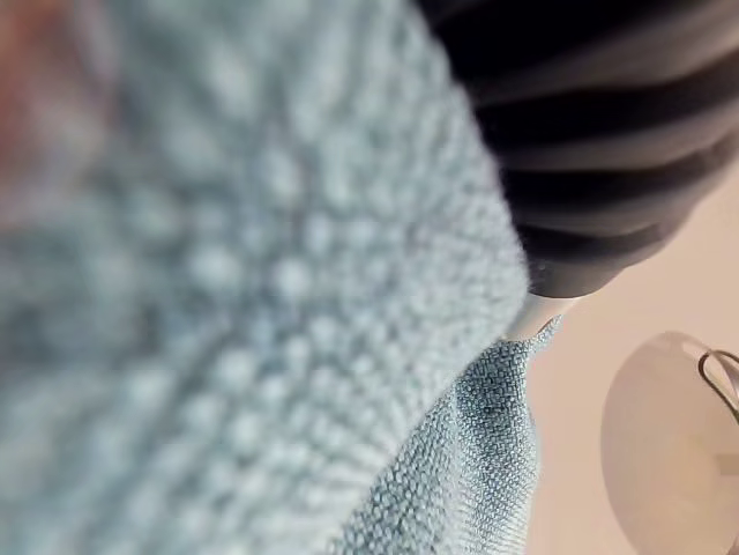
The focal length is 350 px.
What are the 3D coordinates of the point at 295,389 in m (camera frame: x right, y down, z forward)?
(-0.014, 0.017, 0.059)

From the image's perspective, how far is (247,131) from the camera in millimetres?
51

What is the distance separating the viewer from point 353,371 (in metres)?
0.066

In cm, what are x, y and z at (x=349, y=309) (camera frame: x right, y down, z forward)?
(-0.5, 0.4, 6.3)

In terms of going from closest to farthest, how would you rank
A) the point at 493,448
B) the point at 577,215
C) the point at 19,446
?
the point at 19,446 < the point at 577,215 < the point at 493,448

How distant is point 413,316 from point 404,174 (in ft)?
0.090

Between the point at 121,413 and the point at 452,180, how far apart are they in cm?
6.6

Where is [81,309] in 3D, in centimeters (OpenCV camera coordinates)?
(-4.0, 0.3, 4.7)

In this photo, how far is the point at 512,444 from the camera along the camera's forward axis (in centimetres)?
11.0

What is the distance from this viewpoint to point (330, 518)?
0.071 meters

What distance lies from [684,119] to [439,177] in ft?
0.122

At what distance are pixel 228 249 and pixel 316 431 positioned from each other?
0.036 m

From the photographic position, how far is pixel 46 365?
0.045 m

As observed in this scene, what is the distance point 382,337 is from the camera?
2.67 inches

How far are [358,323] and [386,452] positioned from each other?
0.110 feet

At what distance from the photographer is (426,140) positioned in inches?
2.49

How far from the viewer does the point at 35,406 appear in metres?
0.044

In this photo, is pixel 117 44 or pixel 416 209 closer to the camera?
pixel 117 44

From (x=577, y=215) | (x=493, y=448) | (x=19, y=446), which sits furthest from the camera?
(x=493, y=448)

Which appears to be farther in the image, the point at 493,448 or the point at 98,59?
the point at 493,448

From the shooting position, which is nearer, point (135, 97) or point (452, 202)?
point (135, 97)

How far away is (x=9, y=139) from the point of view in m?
0.043

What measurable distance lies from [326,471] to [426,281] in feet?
0.137
